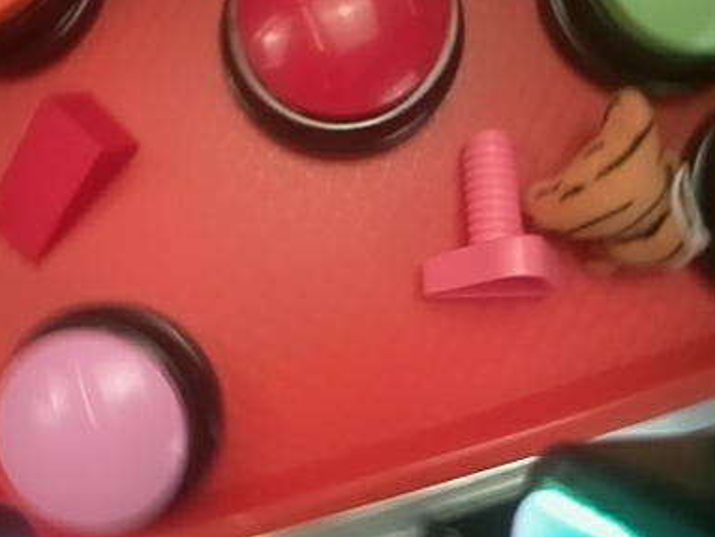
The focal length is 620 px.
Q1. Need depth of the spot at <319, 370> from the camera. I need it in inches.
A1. Approx. 9.2 inches.

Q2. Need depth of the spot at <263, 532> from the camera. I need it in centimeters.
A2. Approx. 22.6 centimeters.

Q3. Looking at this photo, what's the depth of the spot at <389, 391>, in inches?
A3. Approx. 9.3 inches.

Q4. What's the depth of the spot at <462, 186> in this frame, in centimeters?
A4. Approx. 23.8 centimeters.

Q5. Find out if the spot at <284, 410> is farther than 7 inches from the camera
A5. Yep.

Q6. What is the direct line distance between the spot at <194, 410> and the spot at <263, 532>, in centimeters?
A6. Approx. 5.8 centimeters.

